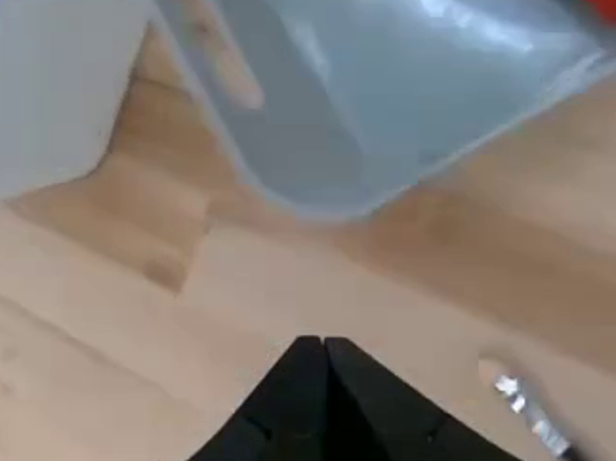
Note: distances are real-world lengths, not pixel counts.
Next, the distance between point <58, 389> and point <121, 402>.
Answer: roughly 3.6 cm
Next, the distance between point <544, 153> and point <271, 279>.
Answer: roughly 10.5 cm
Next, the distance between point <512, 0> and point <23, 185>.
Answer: roughly 17.5 cm
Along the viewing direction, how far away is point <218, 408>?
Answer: roughly 25.4 cm
